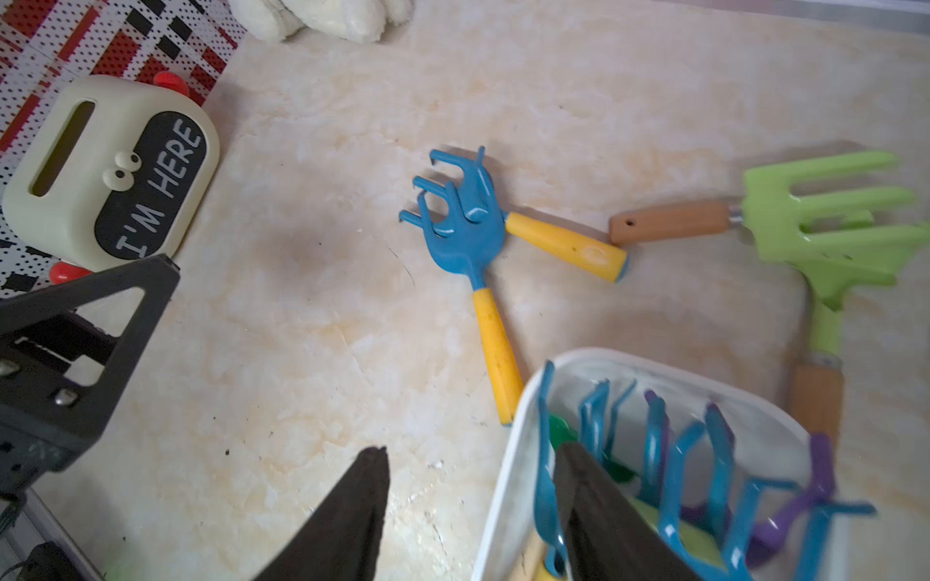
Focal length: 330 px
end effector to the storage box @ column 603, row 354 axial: 10.0 centimetres.
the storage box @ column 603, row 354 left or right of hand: Right.
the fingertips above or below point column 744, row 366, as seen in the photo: Below.
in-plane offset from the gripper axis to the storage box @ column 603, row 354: Right by 8.2 centimetres and down by 3.7 centimetres.
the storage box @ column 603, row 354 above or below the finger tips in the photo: Above.
